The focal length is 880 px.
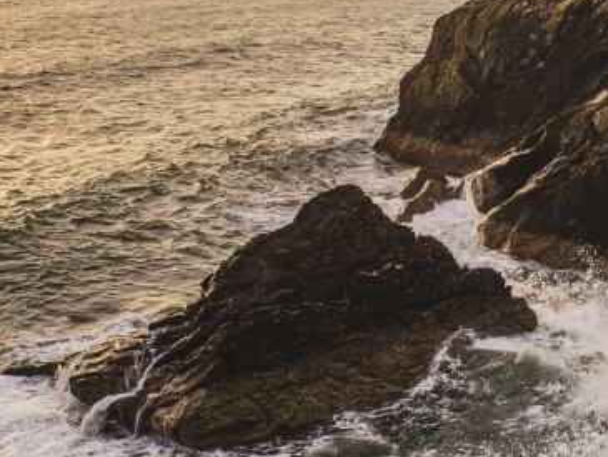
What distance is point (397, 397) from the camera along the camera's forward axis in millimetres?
24291

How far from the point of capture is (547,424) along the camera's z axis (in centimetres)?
2224

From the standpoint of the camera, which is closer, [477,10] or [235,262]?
[235,262]

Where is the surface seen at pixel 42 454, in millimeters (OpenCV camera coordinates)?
(-6479, 5614, 23859)

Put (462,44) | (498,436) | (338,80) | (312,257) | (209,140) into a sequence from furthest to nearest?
(338,80) → (209,140) → (462,44) → (312,257) → (498,436)

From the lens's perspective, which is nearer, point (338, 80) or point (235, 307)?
point (235, 307)

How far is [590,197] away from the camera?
2995 centimetres

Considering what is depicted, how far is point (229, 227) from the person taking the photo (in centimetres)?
4033

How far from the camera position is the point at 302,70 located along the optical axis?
79069 mm

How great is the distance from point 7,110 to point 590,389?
50536 millimetres

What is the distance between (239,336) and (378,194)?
19.1 meters

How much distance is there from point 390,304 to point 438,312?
157 cm

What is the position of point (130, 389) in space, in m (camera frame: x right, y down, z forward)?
(-4.67, 4.36, 25.61)

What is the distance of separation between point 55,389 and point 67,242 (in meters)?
12.6

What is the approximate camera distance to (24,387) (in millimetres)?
27234

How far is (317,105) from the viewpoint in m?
64.1

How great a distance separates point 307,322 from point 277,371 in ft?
5.17

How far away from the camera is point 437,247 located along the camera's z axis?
2725 cm

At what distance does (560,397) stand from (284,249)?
29.2ft

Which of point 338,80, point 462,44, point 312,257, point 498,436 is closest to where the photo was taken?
point 498,436

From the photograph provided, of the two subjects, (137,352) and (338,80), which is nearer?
(137,352)

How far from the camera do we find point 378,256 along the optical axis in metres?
26.5

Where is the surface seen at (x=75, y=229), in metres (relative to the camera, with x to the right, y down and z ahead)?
(-9.78, -0.10, 40.00)
